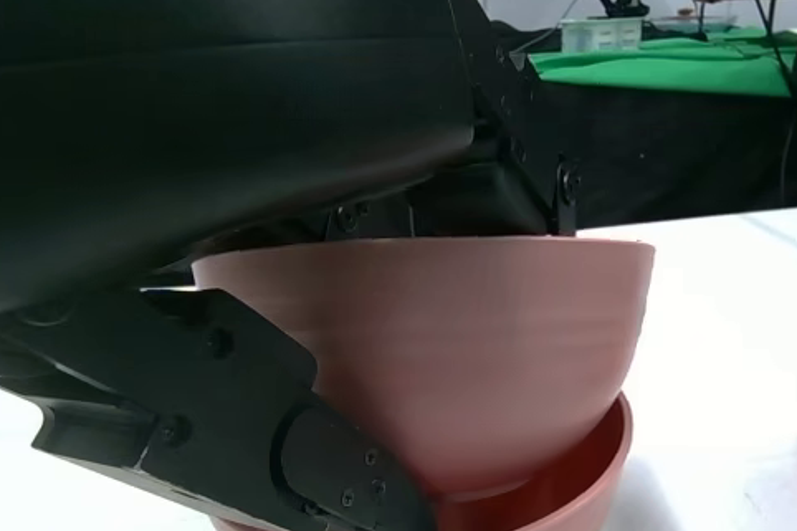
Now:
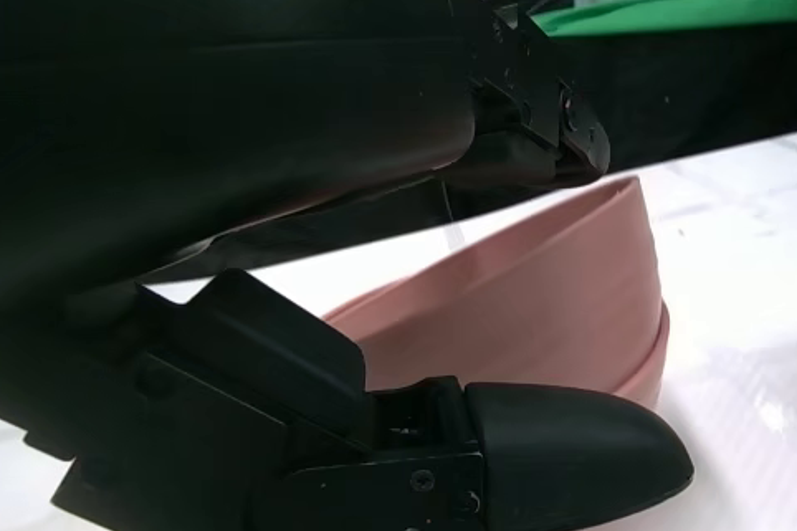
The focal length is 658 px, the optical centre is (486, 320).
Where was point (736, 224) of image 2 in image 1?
[696, 302]
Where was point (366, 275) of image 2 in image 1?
hidden
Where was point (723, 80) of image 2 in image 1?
[698, 143]
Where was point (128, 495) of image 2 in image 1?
on the gripper
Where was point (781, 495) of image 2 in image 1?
out of view
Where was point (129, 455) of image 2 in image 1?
on the gripper
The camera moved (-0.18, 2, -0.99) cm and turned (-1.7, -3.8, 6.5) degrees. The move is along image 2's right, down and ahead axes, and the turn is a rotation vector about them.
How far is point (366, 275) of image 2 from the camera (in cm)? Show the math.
Same point in image 1: hidden, so can't triangulate
Depth by eye ≈ 43.5 cm
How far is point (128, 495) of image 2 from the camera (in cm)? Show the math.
Same point in image 1: it moves with the camera, so can't triangulate
Depth by eye ≈ 8.4 cm
